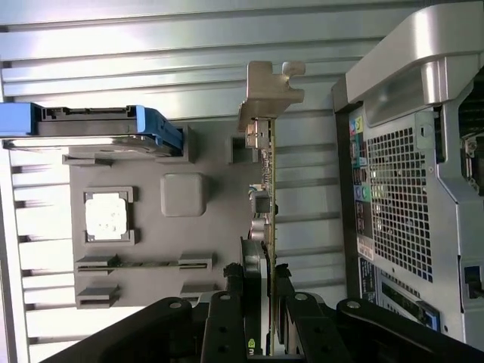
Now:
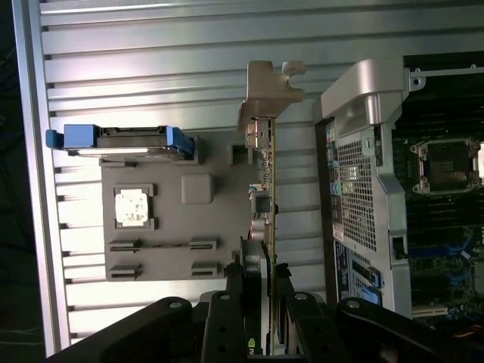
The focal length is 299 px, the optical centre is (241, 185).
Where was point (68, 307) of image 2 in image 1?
[29, 339]
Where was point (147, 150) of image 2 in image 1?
[111, 140]
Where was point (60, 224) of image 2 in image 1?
[19, 236]
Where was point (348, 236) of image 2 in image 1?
[381, 254]
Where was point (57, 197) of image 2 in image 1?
[16, 202]
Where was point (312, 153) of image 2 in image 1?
[331, 148]
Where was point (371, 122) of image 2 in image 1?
[431, 100]
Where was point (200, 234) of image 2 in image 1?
[191, 249]
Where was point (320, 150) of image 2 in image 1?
[342, 144]
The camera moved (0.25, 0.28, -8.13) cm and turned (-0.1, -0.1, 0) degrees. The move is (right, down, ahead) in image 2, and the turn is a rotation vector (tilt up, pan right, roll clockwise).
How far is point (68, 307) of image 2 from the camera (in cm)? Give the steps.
Match in image 1: (29, 339)
Lens distortion: small
With the camera's turn undone = (29, 339) rotated by (0.1, 0.1, 0) degrees = (30, 338)
Parallax in x = 30 - 68 = -38 px
Pixels from centre = 30 - 241 = -211 px
Depth = (focal length × move right - pixels from centre × move ahead) / parallax = (299 × 0.25 - (-211) × (-8.13)) / (-38) = (74.75 - 1715.43) / (-38) = -1640.68 / (-38) = 43.2 cm
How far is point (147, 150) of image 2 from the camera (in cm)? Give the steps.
Match in image 1: (111, 140)
Lens distortion: small
With the camera's turn undone = (111, 140) rotated by (0.1, 0.1, 0) degrees = (112, 140)
Parallax in x = 112 - 147 = -35 px
Pixels from centre = 112 - 241 = -129 px
Depth = (focal length × move right - pixels from centre × move ahead) / parallax = (299 × 0.25 - (-129) × (-8.13)) / (-35) = (74.75 - 1048.77) / (-35) = -974.02 / (-35) = 27.8 cm
